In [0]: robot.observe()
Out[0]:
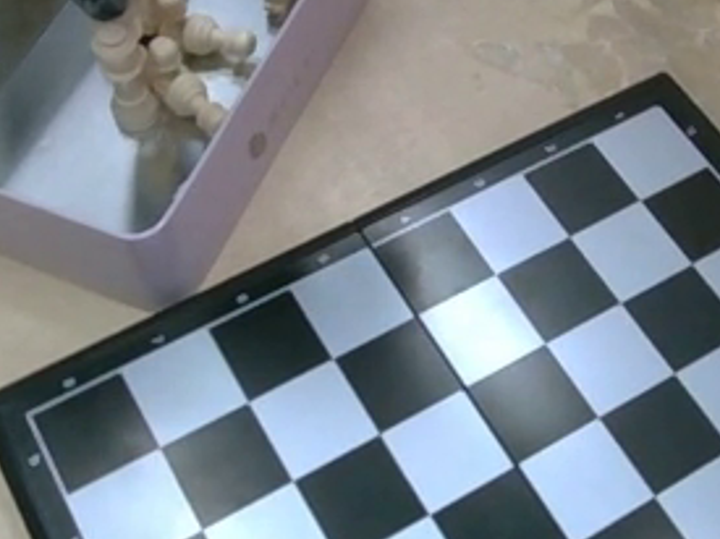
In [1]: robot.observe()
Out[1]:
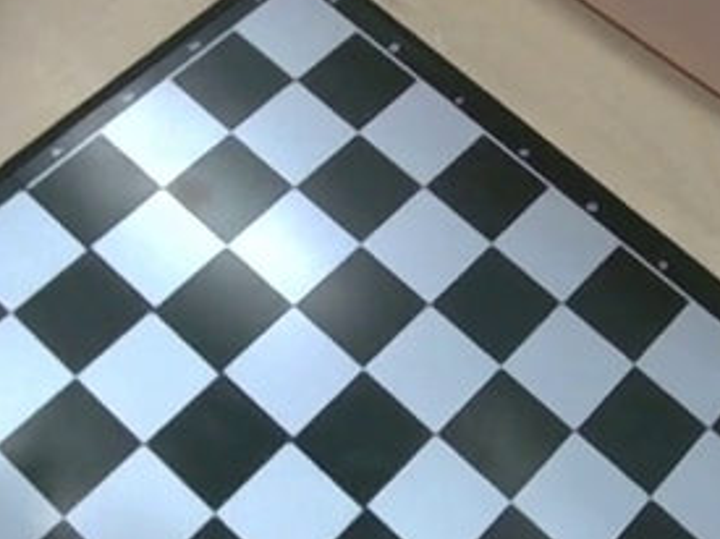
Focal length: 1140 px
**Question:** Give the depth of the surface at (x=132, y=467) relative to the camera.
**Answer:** About 14.0 inches

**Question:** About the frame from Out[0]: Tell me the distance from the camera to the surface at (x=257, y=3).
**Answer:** About 19.2 inches

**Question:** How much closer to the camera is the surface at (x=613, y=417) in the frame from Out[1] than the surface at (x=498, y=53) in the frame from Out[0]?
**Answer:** 4.3 inches

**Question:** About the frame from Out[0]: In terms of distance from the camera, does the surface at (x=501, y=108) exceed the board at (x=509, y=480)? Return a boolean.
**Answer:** True

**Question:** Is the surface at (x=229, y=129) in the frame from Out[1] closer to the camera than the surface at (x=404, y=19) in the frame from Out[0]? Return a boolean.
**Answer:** True

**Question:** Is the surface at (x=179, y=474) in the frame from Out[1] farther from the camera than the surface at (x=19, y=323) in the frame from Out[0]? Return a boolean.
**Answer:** False

